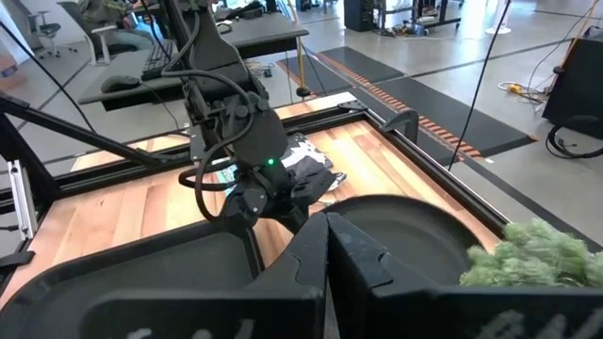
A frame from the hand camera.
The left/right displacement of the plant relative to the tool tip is 19.8 centimeters to the right.
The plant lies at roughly 26.1 centimeters from the camera.
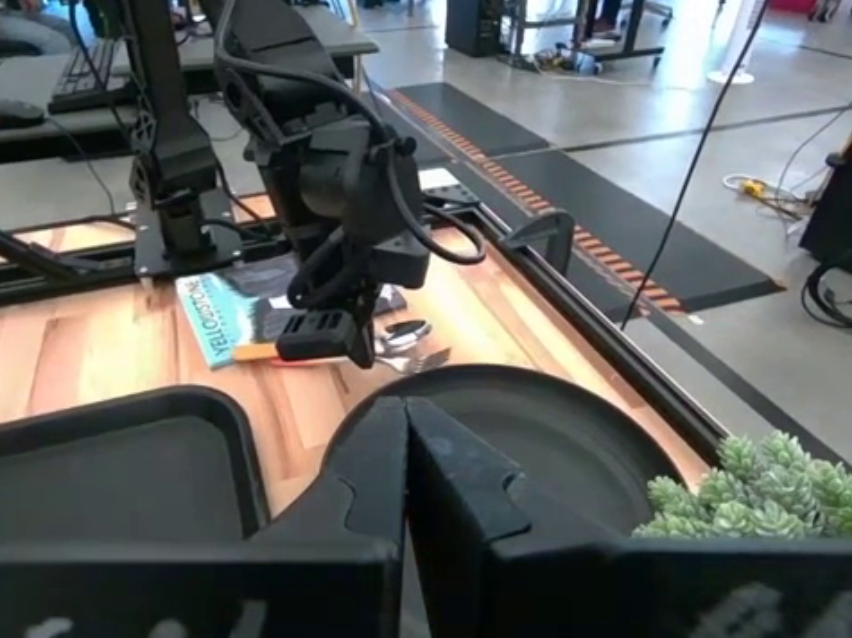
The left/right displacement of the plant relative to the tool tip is 19.0 centimeters to the right.
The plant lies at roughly 27.1 centimeters from the camera.
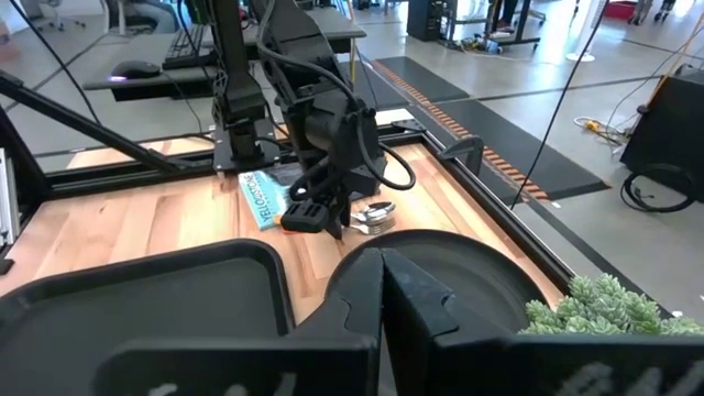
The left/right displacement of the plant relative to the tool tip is 18.6 centimeters to the right.
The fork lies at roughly 55.1 centimeters from the camera.
